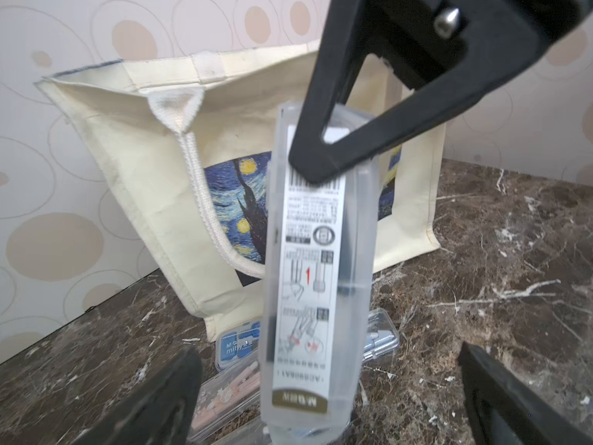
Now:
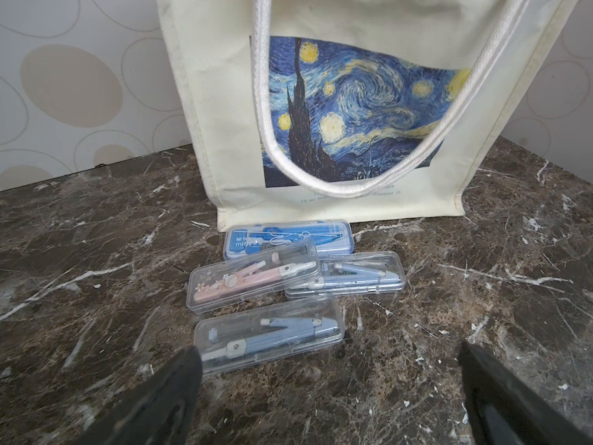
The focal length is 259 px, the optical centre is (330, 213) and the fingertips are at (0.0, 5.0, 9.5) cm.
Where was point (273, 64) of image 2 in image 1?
[219, 186]
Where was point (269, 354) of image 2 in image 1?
out of view
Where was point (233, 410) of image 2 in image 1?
out of view
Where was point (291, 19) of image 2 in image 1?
[223, 148]
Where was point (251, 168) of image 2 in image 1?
[224, 274]
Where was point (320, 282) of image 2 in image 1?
[315, 365]
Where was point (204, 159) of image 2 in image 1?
[177, 282]
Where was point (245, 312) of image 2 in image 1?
[246, 424]
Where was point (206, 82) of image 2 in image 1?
[164, 219]
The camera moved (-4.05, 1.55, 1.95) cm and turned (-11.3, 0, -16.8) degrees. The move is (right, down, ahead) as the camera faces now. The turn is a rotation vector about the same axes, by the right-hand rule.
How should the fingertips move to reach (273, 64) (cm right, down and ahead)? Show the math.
Same point in image 1: (219, 186)
Lens distortion: small
With the camera's turn undone = (219, 186) rotated by (11.3, 0, 16.8) degrees = (234, 100)
Parallax in x = 234 − 273 = -39 px
Pixels from centre = 234 − 330 = -96 px
Depth = (focal length × move right − pixels from centre × move ahead) ÷ parallax = (259 × (-4.05) − (-96) × 1.95) ÷ (-39) = (-1048.95 − (-187.2)) ÷ (-39) = -861.75 ÷ (-39) = 22.1 cm
Right of the camera ≈ -4.9 cm
Down from the camera ≈ -11.9 cm
Offset = (right, down, depth) − fingertips = (-4.9, -11.9, 22.1) − (0.0, 5.0, 9.5) = (-4.9, -16.9, 12.6) cm
Between the fingers? no
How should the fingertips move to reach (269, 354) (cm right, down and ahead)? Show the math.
Same point in image 1: out of view, so can't triangulate
Depth by eye ≈ 23.8 cm
Right of the camera ≈ -5.6 cm
Down from the camera ≈ 12.1 cm
Offset = (right, down, depth) − fingertips = (-5.6, 12.1, 23.8) − (0.0, 5.0, 9.5) = (-5.6, 7.1, 14.3) cm
Between the fingers? no
